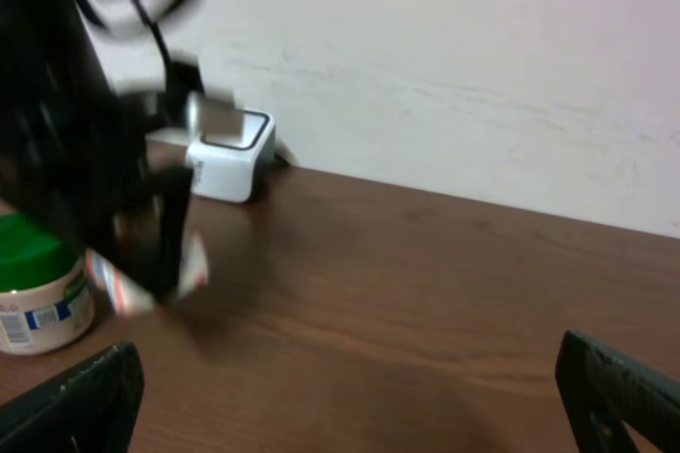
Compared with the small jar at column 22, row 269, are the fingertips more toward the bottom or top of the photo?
bottom
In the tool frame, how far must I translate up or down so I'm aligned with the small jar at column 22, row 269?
down 59 mm
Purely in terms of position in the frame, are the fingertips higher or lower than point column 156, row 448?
higher
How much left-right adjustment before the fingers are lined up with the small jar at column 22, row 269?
left 202 mm
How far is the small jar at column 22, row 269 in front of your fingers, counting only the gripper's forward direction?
roughly 145 mm
